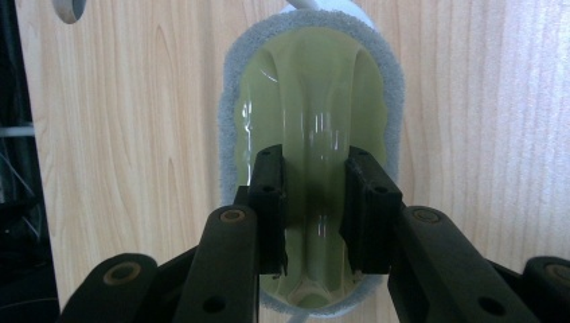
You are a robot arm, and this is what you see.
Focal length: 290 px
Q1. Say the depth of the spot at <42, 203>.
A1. about 123.5 centimetres

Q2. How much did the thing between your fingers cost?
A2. I can't tell its price from the photo.

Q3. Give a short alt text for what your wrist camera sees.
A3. Gripper over a green-handled scrubber

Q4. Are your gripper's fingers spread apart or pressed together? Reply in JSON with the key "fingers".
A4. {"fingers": "spread apart"}

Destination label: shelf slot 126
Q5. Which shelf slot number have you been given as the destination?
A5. The destination is shelf slot 126.

